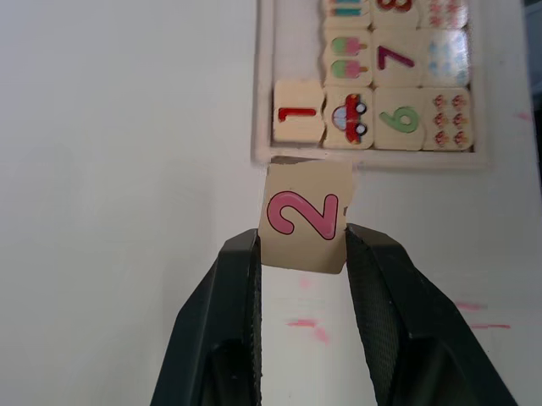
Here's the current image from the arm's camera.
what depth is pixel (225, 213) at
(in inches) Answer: 7.1 in.
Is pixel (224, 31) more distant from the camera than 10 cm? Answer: Yes.
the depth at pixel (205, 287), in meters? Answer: 0.072 m.
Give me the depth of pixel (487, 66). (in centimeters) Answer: 19.0 cm.
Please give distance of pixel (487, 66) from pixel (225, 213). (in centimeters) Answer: 17.2 cm.
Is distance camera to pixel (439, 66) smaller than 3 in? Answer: No.
